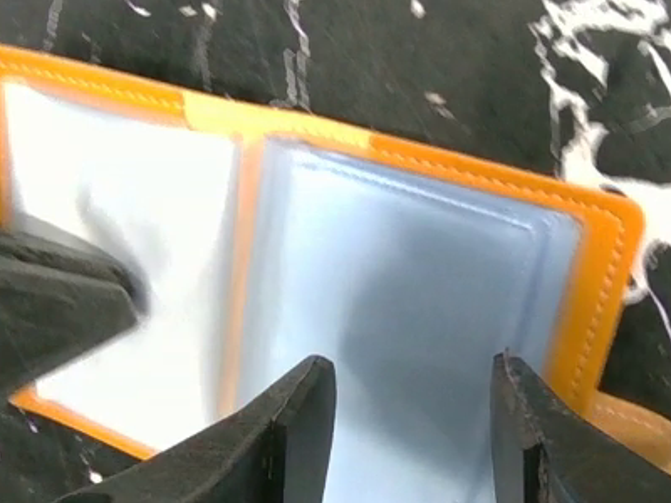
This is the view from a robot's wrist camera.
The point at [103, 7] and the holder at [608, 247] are 125 millimetres apart.
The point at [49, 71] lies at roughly 179 millimetres from the camera.
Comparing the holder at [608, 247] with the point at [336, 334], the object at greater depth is the point at [336, 334].
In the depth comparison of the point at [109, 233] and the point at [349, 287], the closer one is the point at [349, 287].
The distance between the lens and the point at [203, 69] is 170 millimetres.
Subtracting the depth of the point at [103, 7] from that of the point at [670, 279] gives -41 millimetres.
